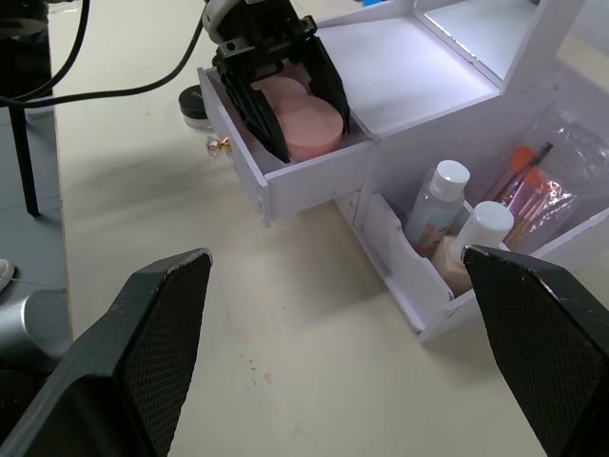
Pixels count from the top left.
> Distance, the surface at column 582, row 204 to the surface at column 132, row 241 (cm)?
38.4
> Report the depth value at the surface at column 271, row 123. (Unit: cm)
25.2
> Please determine whether the surface at column 132, row 241 is closer to the camera than the surface at column 354, row 340.
nope
> What's the range from the camera to the surface at column 391, row 120 (cm)?
27.2
> How far is the surface at column 391, row 120 away from the surface at column 271, row 123 (cm)?
8.8
> Work out how far the surface at column 582, row 204 is from the camera's viewpoint. (Unit: cm)
29.5
> How much distance lies between the surface at column 531, row 248 and the surface at column 425, row 213, point to point (cm)?
10.6
> Camera distance of the surface at column 425, row 213 (cm)?
27.6
